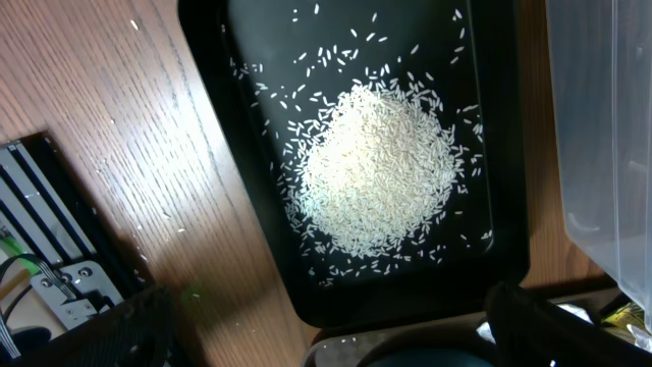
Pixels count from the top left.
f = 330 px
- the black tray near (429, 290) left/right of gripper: right
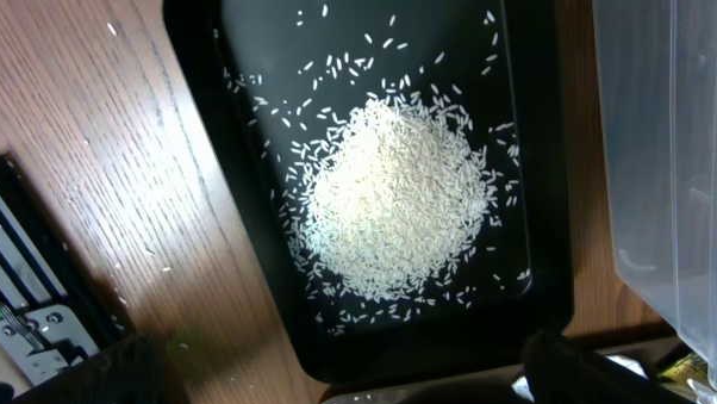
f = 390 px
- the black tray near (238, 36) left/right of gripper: left
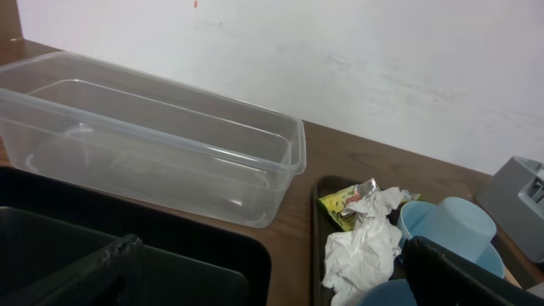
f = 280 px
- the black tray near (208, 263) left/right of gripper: left
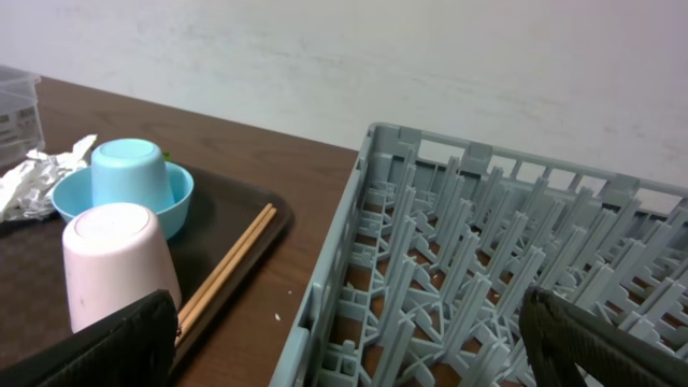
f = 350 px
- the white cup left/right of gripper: left
